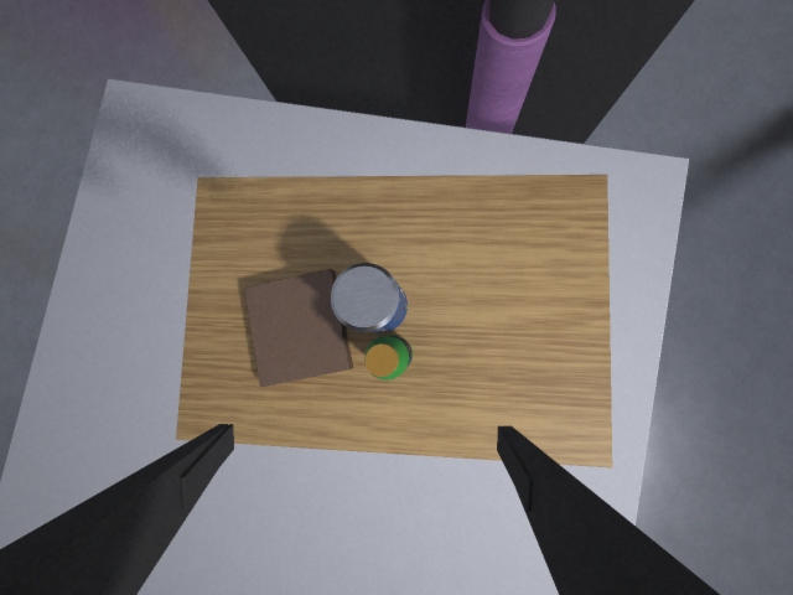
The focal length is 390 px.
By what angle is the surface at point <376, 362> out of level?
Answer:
0 degrees
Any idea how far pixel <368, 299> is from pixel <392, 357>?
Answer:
6 cm
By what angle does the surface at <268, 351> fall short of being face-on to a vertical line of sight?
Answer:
0 degrees
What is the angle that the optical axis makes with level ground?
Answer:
82 degrees
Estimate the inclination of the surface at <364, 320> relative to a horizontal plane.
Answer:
1 degree
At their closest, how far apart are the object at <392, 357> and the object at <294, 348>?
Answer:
3 cm
